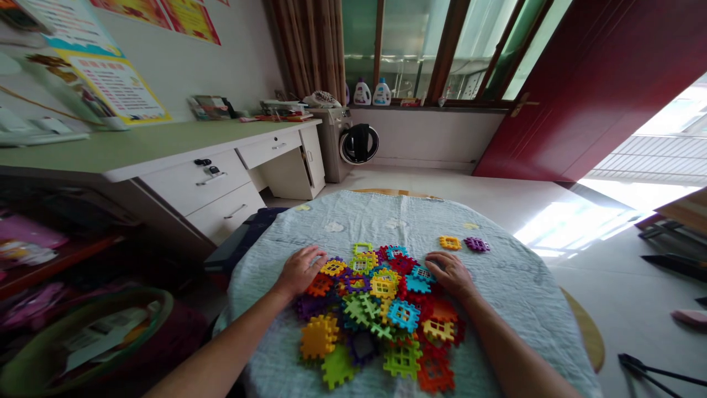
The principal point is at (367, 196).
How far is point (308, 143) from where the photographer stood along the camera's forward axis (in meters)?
1.174

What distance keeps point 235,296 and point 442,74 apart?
7.954 ft

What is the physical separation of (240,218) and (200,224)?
0.148 m

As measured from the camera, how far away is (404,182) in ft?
6.179

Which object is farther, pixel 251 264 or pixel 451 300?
pixel 251 264

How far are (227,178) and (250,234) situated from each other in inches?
11.70

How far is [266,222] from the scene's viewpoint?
1.919 ft

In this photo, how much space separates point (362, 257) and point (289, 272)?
16.9cm

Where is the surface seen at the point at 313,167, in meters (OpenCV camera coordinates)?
(-0.412, -0.289, 1.298)

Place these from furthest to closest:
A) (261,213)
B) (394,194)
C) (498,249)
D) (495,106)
(495,106) → (394,194) → (261,213) → (498,249)

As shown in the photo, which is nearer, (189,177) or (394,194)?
(189,177)

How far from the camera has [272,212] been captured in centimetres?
62.8

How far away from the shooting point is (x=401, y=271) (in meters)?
0.412

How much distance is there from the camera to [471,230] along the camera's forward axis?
583 mm

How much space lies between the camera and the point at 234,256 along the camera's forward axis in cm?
47.1

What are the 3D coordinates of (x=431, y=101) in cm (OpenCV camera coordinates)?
(66.5, -131.6, 179.7)

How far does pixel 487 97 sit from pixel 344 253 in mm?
2355

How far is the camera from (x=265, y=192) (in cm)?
155.2

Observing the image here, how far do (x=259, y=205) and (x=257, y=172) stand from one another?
2.043ft

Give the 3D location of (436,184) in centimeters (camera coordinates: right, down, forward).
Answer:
(74.7, -17.3, 189.1)

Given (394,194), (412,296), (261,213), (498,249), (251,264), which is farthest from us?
(394,194)

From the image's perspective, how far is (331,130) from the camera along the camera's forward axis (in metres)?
1.410

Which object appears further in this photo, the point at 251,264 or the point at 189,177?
the point at 189,177
